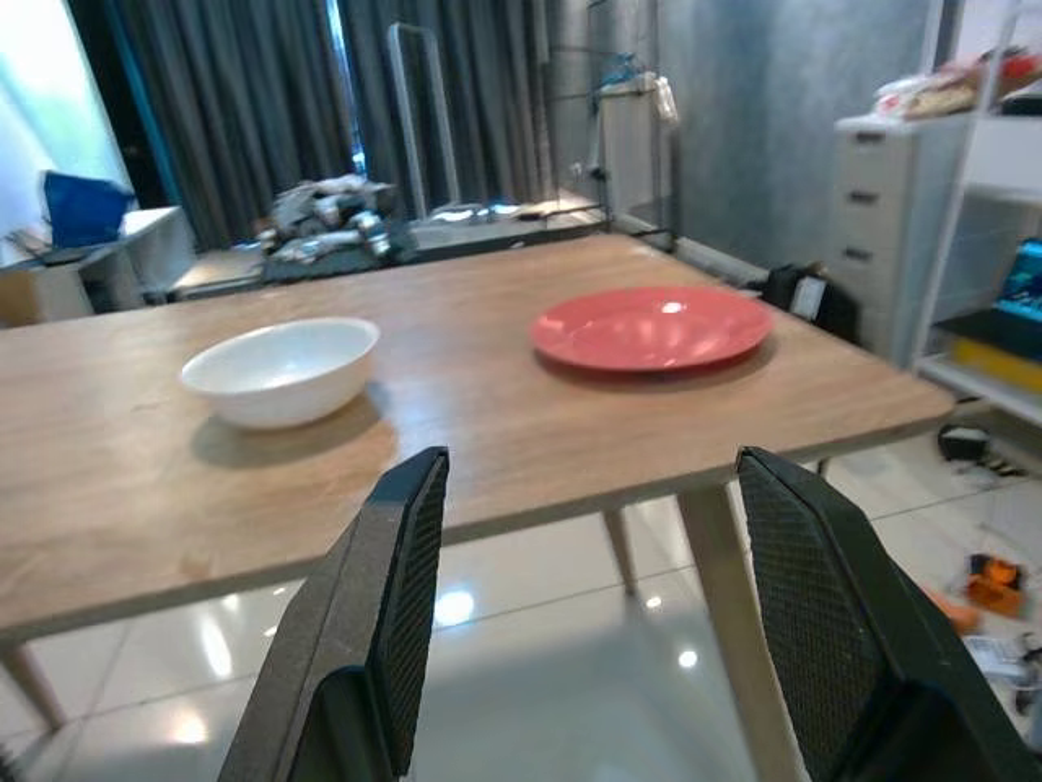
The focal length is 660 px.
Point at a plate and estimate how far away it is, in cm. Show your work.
Pixel: (652, 329)
Edges: (531, 341), (774, 320)
Apparent size = √((774 − 531)² + (341 − 320)²) = 244 px
True size ≈ 19.7 cm
Depth = focal length × true size / apparent size = 660 × 19.7 / 244 = 53.3 cm
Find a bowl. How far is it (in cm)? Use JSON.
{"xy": [280, 369], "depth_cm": 54.3}
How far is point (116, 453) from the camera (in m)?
0.466
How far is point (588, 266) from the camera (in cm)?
82.2
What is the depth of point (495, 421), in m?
0.458
